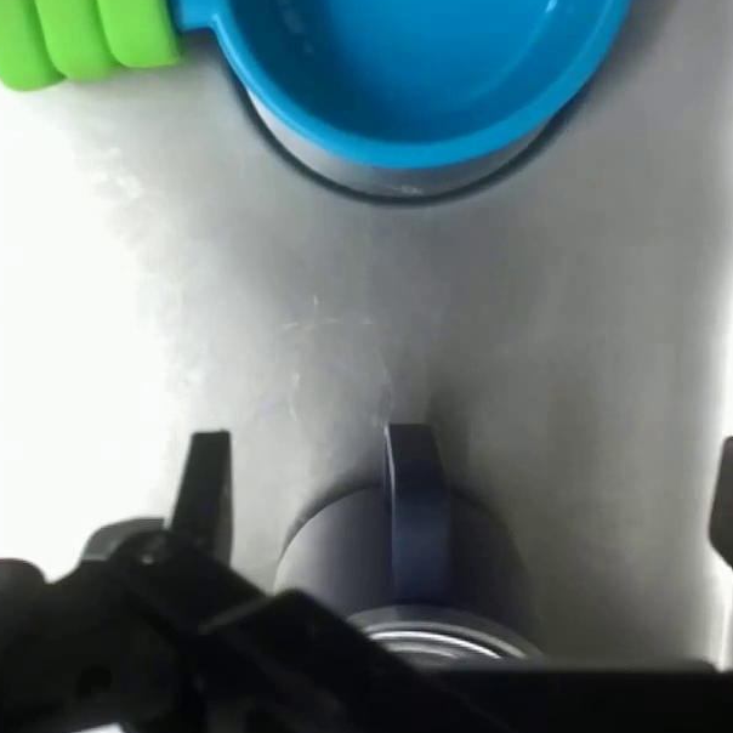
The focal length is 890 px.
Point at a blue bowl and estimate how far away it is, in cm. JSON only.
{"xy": [414, 29], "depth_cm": 27.3}
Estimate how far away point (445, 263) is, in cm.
29.0
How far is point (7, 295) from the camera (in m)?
0.298
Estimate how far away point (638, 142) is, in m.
0.277
